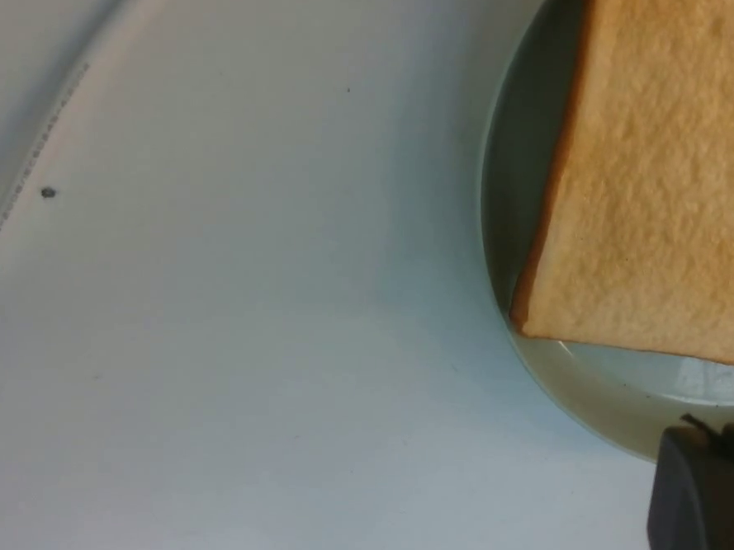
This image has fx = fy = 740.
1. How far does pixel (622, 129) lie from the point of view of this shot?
About 7.7 in.
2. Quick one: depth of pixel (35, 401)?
About 9.9 in.
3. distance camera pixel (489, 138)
About 8.8 in.
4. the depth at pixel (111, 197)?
About 9.3 in.
